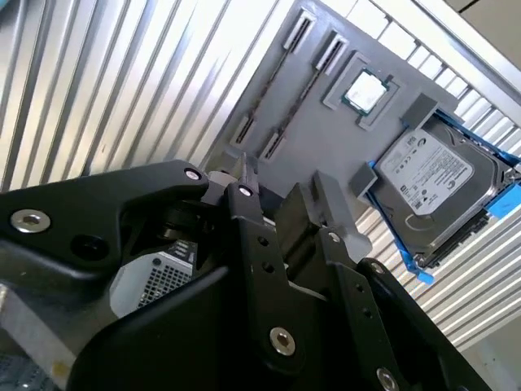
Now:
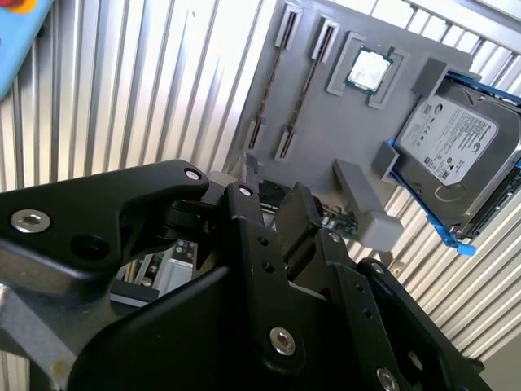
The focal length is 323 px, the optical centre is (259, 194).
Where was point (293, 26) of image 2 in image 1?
[305, 32]
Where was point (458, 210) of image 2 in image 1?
[424, 240]
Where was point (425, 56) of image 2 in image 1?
[418, 91]
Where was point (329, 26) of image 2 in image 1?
[339, 41]
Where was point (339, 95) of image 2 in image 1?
[333, 109]
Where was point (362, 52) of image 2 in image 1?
[363, 73]
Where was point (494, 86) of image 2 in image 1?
[472, 131]
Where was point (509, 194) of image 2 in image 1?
[472, 233]
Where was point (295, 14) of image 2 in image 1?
[309, 21]
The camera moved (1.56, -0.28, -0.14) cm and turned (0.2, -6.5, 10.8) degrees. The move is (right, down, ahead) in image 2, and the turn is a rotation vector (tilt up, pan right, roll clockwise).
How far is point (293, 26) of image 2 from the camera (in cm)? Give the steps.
In image 1: (305, 32)
Lens distortion: small
With the camera's turn undone = (305, 32) rotated by (-0.2, 6.5, -10.8) degrees = (311, 21)
Shift in x = 311 - 293 = 18 px
Pixels from centre = 311 - 259 = 52 px
Depth = (focal length * move right - pixels from centre * move ahead) / shift = (323 * 1.56 - 52 * (-0.14)) / 18 = (503.88 - (-7.28)) / 18 = 511.16 / 18 = 28.4 cm
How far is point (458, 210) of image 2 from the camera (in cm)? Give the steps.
In image 1: (424, 240)
Lens distortion: small
With the camera's turn undone = (424, 240) rotated by (-0.2, 6.5, -10.8) degrees = (480, 207)
Shift in x = 480 - 458 = 22 px
Pixels from centre = 480 - 259 = 221 px
Depth = (focal length * move right - pixels from centre * move ahead) / shift = (323 * 1.56 - 221 * (-0.14)) / 22 = (503.88 - (-30.94)) / 22 = 534.82 / 22 = 24.3 cm
